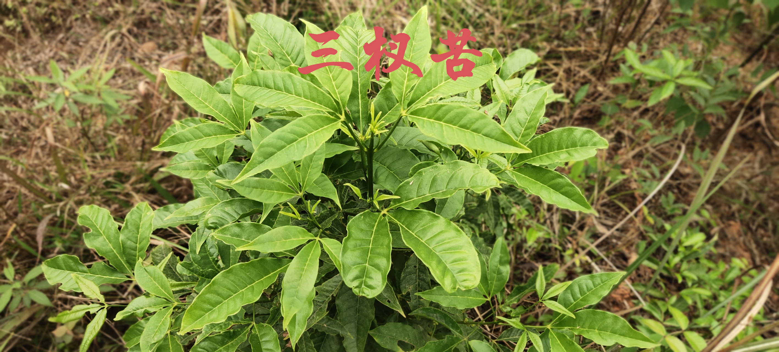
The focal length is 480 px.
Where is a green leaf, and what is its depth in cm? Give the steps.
Location: (464, 128)
Edge pixels: (410, 111), (530, 150)
Apparent size = sqrt((530 - 410)**2 + (150 - 111)**2) = 126 px
Actual size ~ 11.0 cm
Distance from the camera = focal length * actual size / apparent size = 480 * 11.0 / 126 = 41.9 cm
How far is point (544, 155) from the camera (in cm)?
51.4
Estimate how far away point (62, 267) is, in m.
0.574
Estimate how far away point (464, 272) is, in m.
0.421
